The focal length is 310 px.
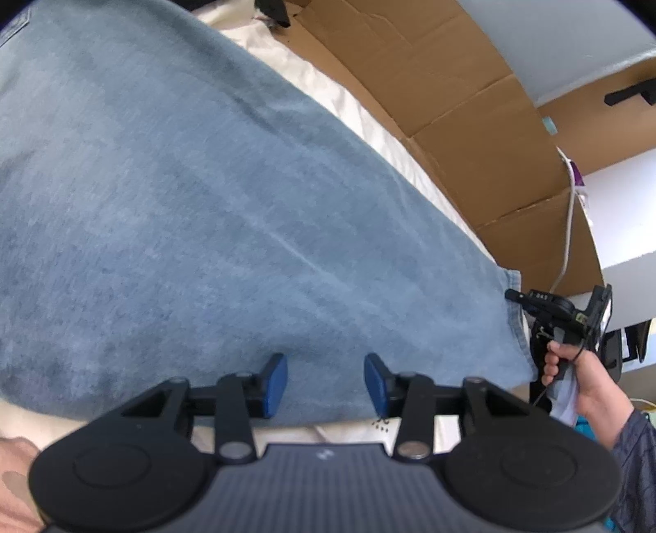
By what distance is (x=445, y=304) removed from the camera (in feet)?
1.100

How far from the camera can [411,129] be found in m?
0.486

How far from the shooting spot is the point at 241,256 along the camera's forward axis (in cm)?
18.6

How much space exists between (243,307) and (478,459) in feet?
0.486

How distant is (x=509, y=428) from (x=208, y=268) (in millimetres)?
162

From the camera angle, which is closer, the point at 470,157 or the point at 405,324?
the point at 405,324

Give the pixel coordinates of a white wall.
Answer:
(623, 222)

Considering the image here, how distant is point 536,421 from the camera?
0.209 ft

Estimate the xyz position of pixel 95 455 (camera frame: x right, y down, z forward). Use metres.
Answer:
(-0.051, 0.037, 0.050)

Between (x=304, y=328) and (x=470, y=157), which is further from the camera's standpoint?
(x=470, y=157)

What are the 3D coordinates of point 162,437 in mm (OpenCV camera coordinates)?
(-37, 34, 63)

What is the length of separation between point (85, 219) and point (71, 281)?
3.3 cm

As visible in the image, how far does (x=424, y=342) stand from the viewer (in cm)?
28.6

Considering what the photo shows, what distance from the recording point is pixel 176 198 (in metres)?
0.164

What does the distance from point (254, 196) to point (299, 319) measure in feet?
0.294

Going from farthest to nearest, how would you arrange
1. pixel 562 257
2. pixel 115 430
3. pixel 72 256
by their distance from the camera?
pixel 562 257 > pixel 72 256 > pixel 115 430

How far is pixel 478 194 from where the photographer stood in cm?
51.9

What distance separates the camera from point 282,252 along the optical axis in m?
0.206

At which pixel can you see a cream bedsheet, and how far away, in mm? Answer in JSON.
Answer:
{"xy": [344, 103], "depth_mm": 338}
